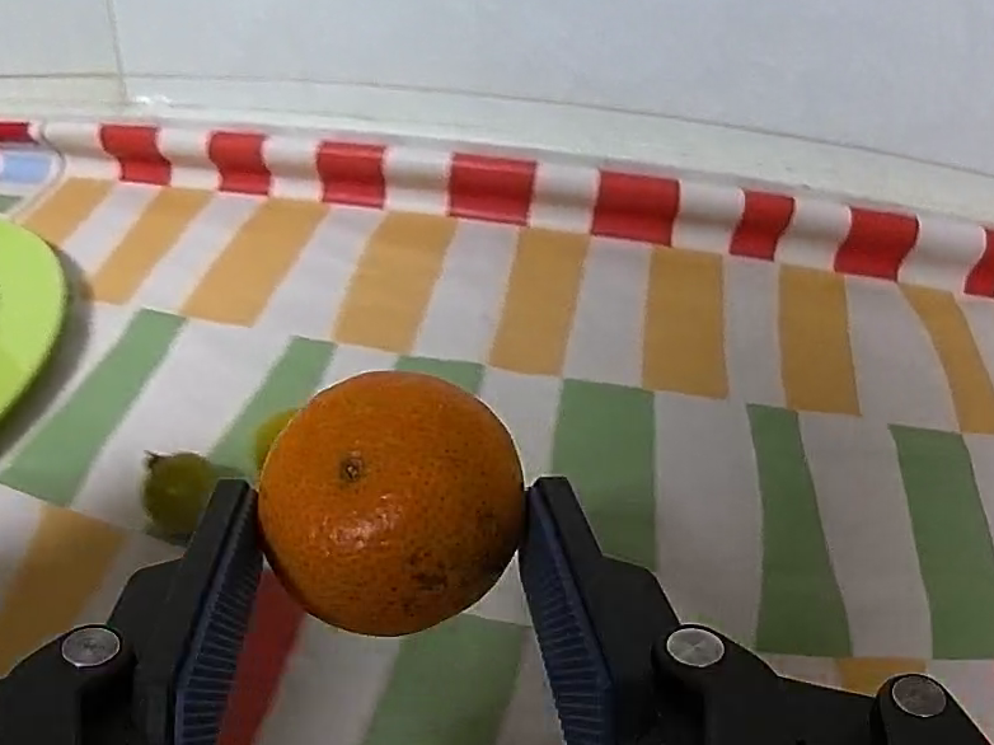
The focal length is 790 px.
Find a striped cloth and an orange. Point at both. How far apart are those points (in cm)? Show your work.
Striped cloth: at (856, 471), depth: about 26.6 cm
Orange: at (389, 488), depth: about 10.5 cm
Gap in the image plane: about 19.0 cm
Depth gap = 26.6 - 10.5 = 16.1 cm
Total distance = sqrt(gap in the image plane^2 + depth gap^2) = sqrt(19.0^2 + 16.1^2) = 24.9 cm
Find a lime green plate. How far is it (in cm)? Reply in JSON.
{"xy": [14, 287], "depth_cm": 35.4}
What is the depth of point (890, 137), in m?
0.345
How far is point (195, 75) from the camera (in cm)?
43.4
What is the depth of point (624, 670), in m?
0.073
